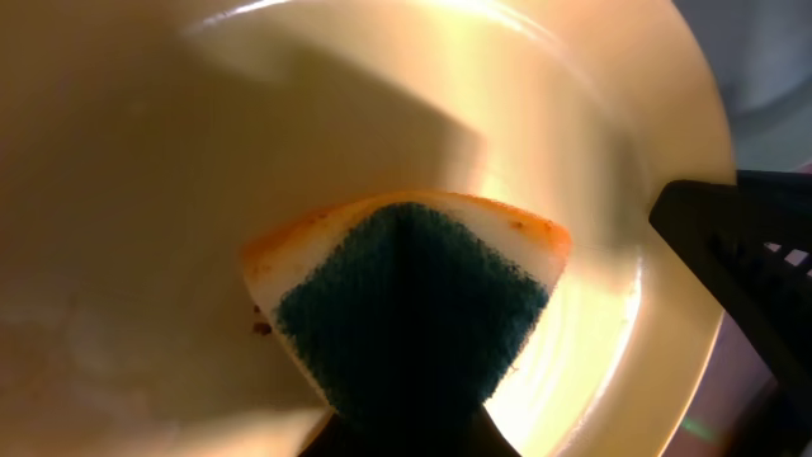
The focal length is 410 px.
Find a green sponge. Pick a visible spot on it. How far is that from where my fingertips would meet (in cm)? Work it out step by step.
Where the fingertips would meet: at (405, 375), depth ≈ 9.5 cm
Green sponge: at (407, 319), depth ≈ 6.1 cm
Forward = object depth − fingertip depth = 6.1 − 9.5 = -3.4 cm
Right of the fingertips ≈ 0.1 cm
Down from the fingertips ≈ -2.0 cm
Distance = √(forward² + right² + down²) = √((-3.4)² + 0.1² + (-2.0)²) = 3.9 cm
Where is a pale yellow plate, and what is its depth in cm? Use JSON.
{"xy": [212, 116], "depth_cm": 6.9}
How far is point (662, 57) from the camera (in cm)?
9.3
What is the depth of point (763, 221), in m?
0.089
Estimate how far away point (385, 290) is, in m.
0.061
